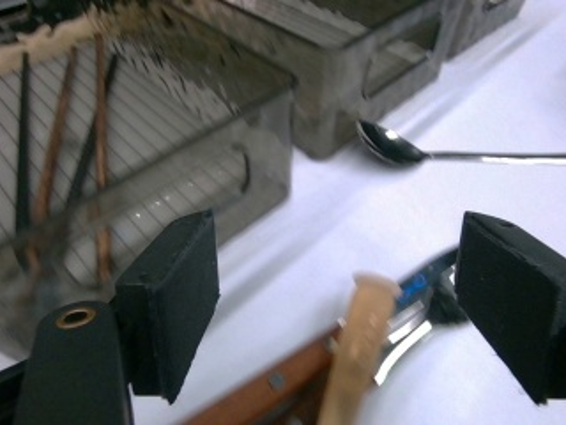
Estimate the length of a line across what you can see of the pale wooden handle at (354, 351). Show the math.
True span ≈ 1.6 cm
Endpoints: (339, 347), (378, 358)
Apparent span = √((378 - 339)² + (358 - 347)²) = 41 px
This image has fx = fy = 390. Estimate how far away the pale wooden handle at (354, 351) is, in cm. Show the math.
Depth = focal length · true span / apparent span = 390 · 1.6 / 41 = 15.2 cm
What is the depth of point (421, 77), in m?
0.287
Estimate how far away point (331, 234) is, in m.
0.212
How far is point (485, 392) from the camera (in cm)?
16.4
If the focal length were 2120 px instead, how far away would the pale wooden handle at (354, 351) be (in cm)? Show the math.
Depth = focal length · true span / apparent span = 2120 · 1.6 / 41 = 82.7 cm
